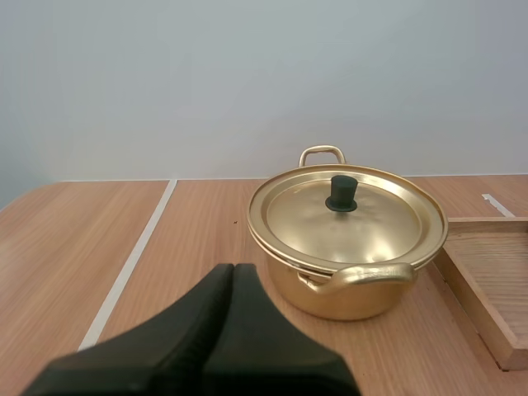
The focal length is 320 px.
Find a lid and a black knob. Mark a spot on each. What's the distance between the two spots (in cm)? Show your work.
Lid: pixel (328, 218), depth ~ 26.9 cm
Black knob: pixel (340, 201), depth ~ 27.4 cm
Difference in the image plane ~ 1.7 cm
Depth difference = 27.4 - 26.9 = 0.5 cm
Straight-line distance = sqrt(difference in the image plane**2 + depth difference**2) = sqrt(1.7**2 + 0.5**2) = 1.8 cm
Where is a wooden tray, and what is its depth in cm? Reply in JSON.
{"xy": [483, 259], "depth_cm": 31.8}
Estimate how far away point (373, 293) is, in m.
0.229
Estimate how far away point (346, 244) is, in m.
0.246
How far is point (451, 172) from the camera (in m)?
0.493
